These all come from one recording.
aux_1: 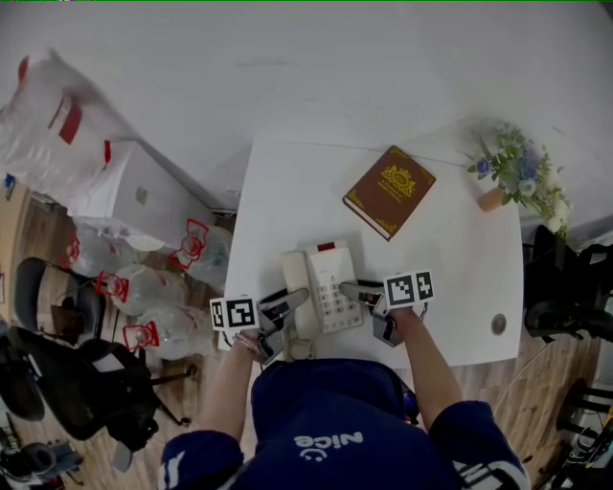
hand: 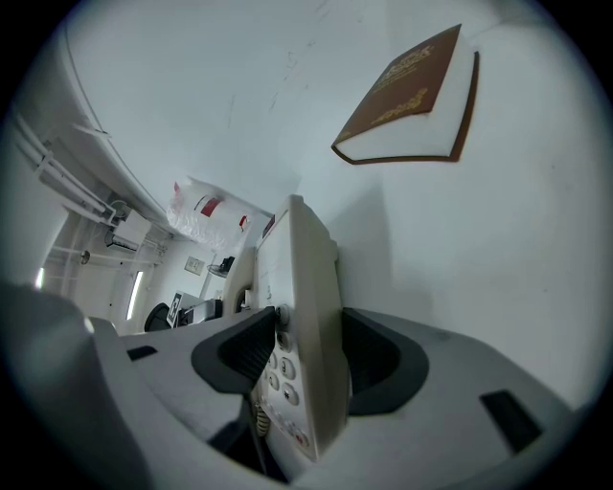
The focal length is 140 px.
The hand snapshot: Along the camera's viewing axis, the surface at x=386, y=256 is 10.8cm out.
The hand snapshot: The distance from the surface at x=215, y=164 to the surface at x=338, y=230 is 66.8cm.
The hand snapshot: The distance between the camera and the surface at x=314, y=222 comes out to 12.5cm.
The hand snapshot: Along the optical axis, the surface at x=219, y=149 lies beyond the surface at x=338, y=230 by 27.2cm.
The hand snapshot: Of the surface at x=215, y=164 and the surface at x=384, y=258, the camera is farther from the surface at x=215, y=164.
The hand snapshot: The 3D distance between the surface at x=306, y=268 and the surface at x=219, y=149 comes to 61.1cm.
